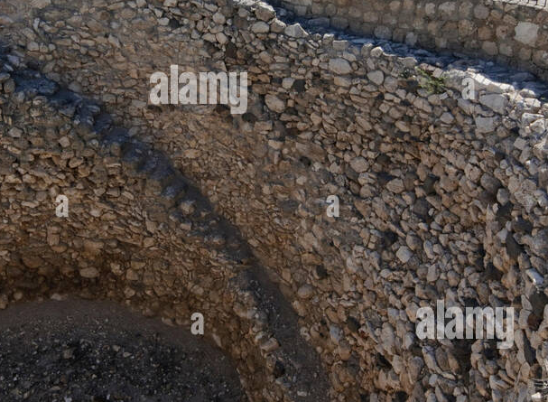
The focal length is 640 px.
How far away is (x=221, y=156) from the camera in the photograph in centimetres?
1087

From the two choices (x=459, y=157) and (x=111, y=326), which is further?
(x=111, y=326)

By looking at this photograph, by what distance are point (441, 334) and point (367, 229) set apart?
1980mm

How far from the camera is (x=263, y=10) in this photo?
387 inches

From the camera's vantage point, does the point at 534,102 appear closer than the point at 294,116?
Yes

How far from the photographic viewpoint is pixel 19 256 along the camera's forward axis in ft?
36.2

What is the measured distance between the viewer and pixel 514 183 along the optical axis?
22.4ft

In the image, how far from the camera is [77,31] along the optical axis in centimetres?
1043

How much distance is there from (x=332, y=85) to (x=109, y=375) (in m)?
5.85

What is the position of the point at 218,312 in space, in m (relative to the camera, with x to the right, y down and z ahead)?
(-0.98, 1.89, 11.20)

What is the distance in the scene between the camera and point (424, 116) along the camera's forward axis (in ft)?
27.2

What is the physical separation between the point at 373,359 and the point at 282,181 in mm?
3074

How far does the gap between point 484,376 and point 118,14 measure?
25.0ft

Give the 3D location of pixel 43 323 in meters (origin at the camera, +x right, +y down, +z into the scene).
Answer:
(-4.04, 2.14, 11.04)

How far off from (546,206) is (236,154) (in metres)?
5.43

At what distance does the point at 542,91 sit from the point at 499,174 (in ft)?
4.63

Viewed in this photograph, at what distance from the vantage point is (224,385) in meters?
10.7

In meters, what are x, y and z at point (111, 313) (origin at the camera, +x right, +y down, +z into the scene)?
(-2.94, 2.02, 11.46)

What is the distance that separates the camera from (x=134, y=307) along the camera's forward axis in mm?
11608

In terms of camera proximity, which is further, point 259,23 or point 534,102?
point 259,23

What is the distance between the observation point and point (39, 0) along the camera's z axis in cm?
1017
